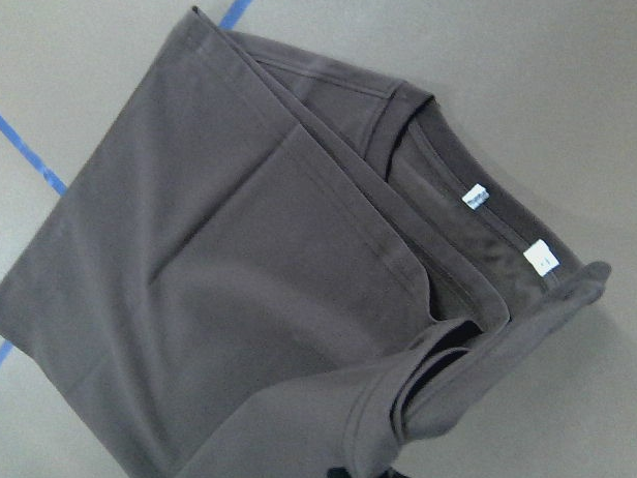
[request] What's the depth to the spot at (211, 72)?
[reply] about 33.2 cm
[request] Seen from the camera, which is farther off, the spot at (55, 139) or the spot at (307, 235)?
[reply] the spot at (55, 139)
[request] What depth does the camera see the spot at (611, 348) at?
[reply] about 27.5 cm
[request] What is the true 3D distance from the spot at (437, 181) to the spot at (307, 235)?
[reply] about 9.2 cm
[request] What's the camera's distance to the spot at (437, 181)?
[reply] about 29.4 cm
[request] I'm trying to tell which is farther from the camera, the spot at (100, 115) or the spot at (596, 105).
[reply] the spot at (100, 115)
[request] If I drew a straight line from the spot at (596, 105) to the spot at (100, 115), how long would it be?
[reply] about 33.8 cm
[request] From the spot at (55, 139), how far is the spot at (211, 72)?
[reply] about 15.2 cm
